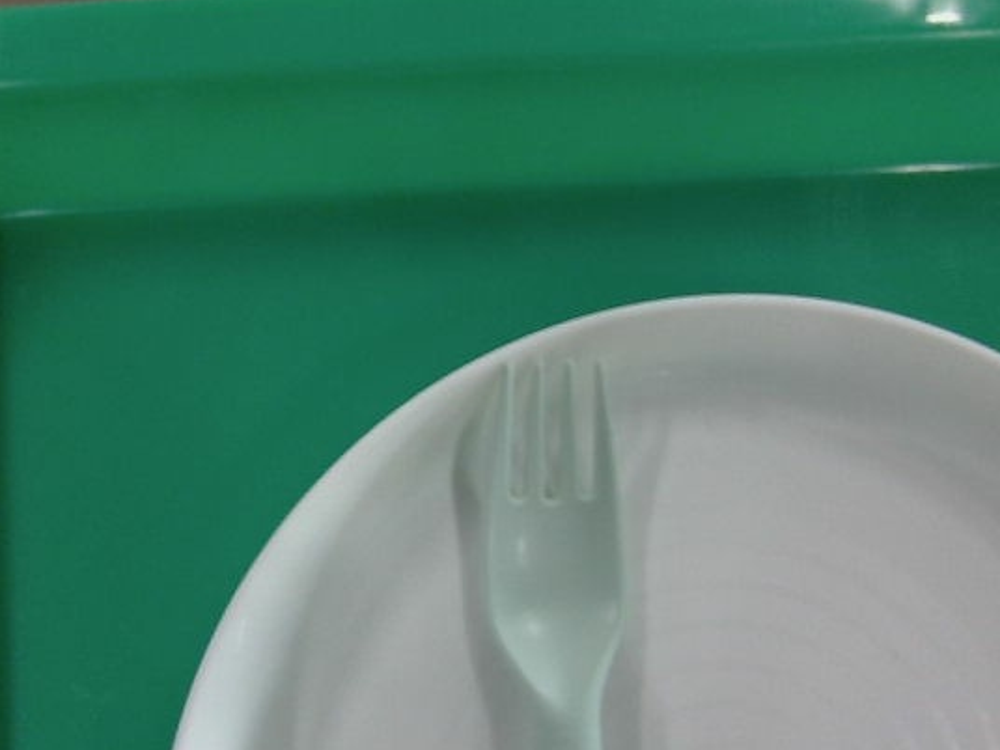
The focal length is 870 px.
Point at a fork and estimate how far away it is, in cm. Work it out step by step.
Position in the image: (553, 569)
Opposite edges: (480, 610), (622, 610)
Size in the image = 622 - 480 = 142 px
Real size ≈ 2.5 cm
Distance from the camera = focal length * real size / size in the image = 870 * 2.5 / 142 = 15.3 cm
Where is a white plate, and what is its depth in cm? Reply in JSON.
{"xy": [851, 676], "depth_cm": 15.3}
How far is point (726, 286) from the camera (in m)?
0.163
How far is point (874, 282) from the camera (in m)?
0.163
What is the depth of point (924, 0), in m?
0.133
